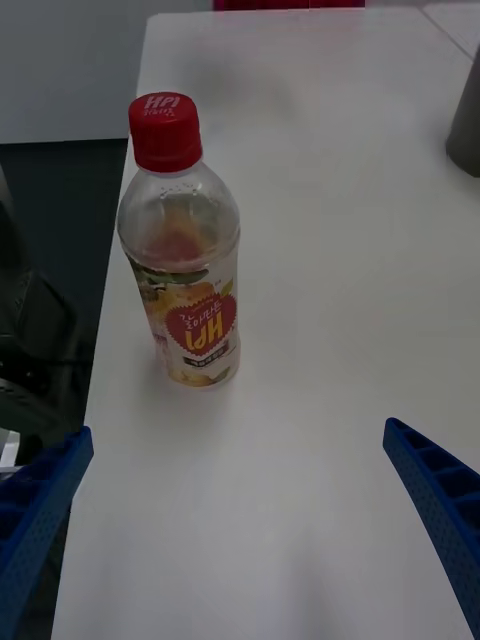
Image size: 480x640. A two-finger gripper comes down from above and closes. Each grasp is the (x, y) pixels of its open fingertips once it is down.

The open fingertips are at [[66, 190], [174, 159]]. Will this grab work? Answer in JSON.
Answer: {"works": false, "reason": "finger_hits_object"}

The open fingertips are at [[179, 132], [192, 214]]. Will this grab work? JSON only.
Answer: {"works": true}

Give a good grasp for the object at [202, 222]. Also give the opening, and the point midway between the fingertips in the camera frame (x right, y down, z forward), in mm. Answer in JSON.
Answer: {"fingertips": [[121, 191], [227, 172]], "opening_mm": 51, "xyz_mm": [-28, -67, 185]}

